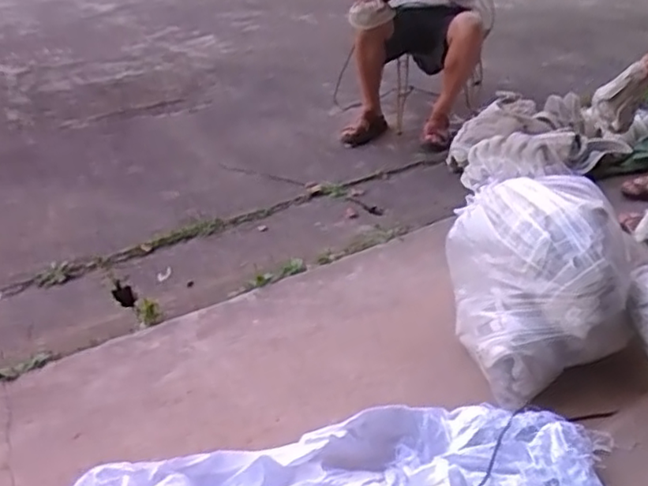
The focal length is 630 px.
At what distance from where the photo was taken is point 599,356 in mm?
1190

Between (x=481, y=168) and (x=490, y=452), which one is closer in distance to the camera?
(x=490, y=452)

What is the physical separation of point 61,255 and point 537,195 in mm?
1460

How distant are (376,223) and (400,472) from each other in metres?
1.083

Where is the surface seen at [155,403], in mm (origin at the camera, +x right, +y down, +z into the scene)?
(-329, 314, 1221)

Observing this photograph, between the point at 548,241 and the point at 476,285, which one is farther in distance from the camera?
the point at 476,285

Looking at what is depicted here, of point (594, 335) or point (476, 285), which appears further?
point (476, 285)

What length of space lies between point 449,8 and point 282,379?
196.3 cm

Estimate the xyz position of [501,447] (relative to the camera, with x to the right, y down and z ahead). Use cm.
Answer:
(28.5, 32.8, 101.0)

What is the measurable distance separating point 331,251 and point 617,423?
853 millimetres

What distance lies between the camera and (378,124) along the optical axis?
2669mm

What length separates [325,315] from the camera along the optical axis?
1.464 meters

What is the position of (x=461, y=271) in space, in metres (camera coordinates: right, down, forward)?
(0.301, 0.061, 1.378)

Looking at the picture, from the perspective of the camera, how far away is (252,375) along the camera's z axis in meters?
1.273

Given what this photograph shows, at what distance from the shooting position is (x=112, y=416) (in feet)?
3.904

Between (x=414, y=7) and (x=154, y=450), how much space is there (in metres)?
2.118

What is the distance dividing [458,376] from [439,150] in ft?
4.554

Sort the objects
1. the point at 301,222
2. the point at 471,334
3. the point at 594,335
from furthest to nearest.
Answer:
the point at 301,222, the point at 471,334, the point at 594,335

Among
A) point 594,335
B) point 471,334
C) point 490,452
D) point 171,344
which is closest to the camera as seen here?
point 490,452

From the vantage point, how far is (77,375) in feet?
4.255

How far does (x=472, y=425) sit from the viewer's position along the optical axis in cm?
106.1

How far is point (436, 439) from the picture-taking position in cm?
106.0

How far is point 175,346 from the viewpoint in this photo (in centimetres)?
137.5
